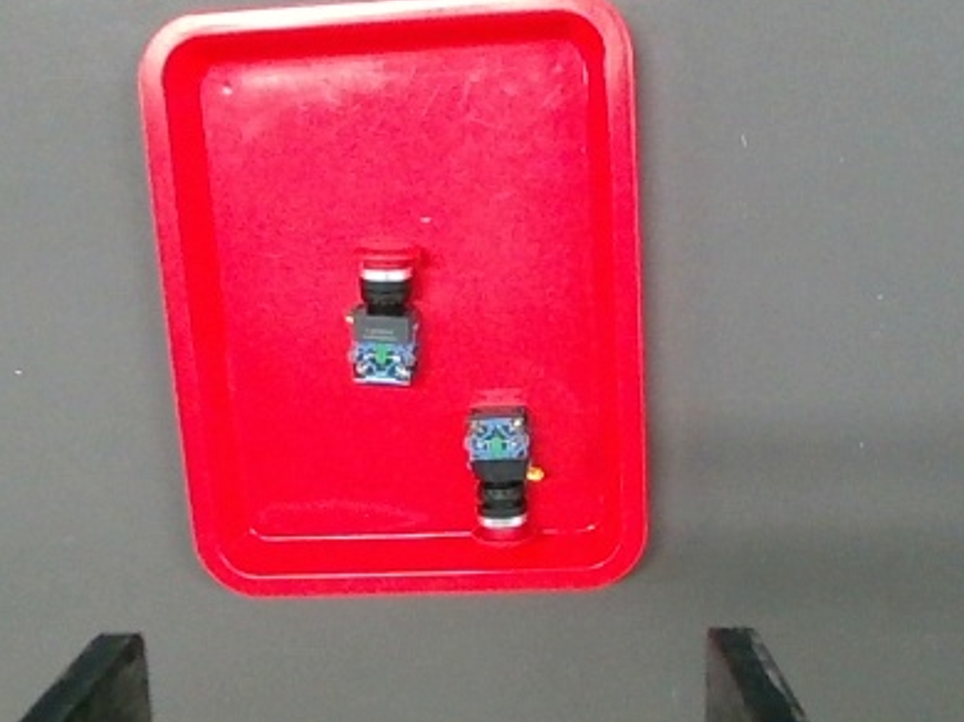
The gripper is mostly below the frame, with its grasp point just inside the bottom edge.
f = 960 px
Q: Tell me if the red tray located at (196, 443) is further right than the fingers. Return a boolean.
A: false
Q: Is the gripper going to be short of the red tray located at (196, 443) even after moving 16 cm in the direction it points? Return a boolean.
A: true
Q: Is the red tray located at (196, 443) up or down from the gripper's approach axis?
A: down
